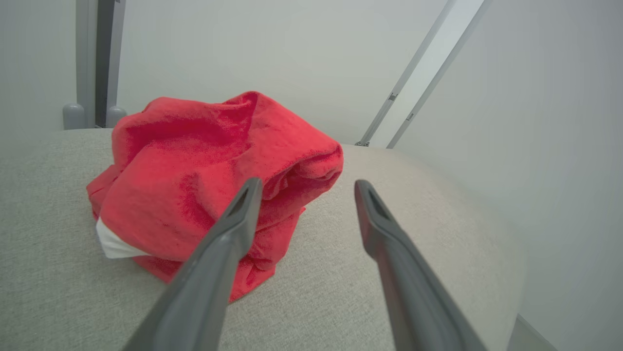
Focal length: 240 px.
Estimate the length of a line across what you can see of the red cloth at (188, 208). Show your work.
True size ≈ 16.4 cm
Edges: (148, 270), (264, 95)
Size in the image = sqrt((264 - 148)^2 + (270 - 95)^2) = 210 px
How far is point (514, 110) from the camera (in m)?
0.73
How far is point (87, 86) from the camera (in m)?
0.49
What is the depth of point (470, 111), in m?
0.82
